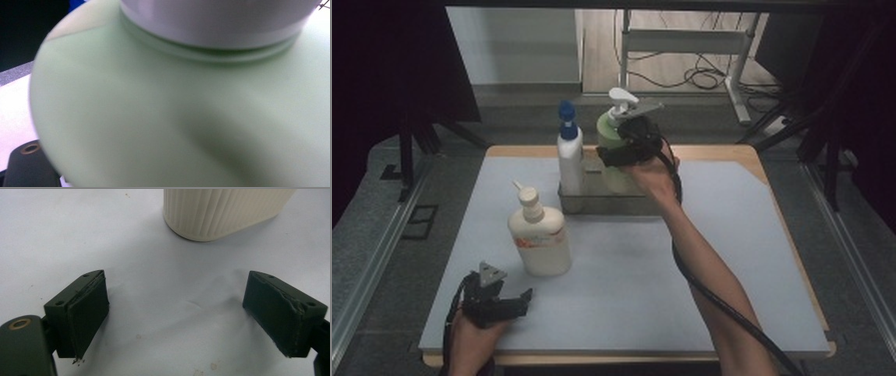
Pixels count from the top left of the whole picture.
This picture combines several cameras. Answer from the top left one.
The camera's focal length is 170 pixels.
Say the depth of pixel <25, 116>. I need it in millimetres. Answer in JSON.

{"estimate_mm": 307}

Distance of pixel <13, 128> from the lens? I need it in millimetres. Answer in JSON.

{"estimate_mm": 291}

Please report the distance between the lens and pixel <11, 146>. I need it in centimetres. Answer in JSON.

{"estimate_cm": 27.1}

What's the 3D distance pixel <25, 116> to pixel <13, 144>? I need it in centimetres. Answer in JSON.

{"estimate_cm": 5.4}

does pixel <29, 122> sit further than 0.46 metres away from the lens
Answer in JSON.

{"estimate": false}

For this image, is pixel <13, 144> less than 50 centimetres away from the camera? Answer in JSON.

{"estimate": true}

